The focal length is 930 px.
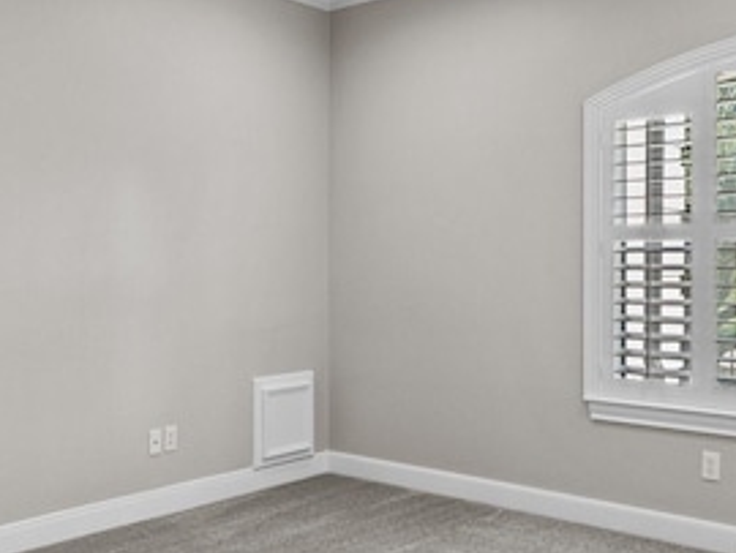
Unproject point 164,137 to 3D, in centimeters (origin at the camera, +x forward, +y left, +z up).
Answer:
(451, 101, 68)

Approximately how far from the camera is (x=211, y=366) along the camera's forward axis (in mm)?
4762

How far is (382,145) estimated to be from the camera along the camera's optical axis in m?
5.23

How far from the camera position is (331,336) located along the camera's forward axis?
216 inches

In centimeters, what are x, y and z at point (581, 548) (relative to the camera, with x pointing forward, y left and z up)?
(413, -91, -118)

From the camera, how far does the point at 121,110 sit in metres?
4.29

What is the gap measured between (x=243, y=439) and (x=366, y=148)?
1766 mm

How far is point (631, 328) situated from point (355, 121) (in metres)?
1.95

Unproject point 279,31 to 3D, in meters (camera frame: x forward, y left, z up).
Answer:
(5.16, 0.50, 1.36)

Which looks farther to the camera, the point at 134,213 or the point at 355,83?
the point at 355,83

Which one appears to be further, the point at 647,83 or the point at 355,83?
the point at 355,83

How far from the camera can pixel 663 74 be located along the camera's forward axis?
14.0 ft

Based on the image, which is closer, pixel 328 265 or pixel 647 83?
pixel 647 83

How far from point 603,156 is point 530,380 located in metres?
1.13

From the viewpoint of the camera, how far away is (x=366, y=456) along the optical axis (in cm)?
531

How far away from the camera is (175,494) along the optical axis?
4538mm

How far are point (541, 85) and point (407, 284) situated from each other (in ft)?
4.13

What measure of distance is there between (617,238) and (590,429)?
0.90 metres

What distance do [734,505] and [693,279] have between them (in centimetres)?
98

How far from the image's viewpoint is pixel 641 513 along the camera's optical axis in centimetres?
434

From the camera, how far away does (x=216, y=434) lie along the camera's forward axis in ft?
15.7
